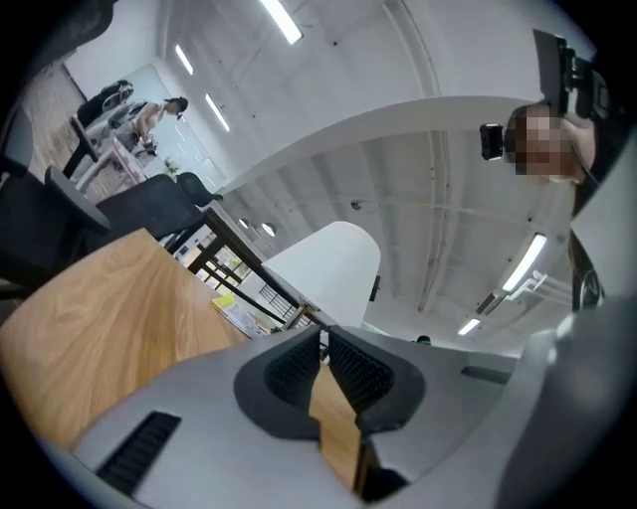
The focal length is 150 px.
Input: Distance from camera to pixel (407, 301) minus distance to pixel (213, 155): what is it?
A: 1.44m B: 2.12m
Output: A
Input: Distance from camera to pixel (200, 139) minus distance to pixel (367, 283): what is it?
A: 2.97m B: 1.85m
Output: A
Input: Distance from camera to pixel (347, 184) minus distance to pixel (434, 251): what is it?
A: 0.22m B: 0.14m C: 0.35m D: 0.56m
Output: D
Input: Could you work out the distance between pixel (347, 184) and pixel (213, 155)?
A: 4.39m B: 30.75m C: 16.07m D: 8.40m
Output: A
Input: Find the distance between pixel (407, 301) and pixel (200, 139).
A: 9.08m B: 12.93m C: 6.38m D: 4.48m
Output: A
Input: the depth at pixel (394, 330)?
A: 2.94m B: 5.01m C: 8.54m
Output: B
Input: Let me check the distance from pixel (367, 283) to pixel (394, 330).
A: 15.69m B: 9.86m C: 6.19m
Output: C
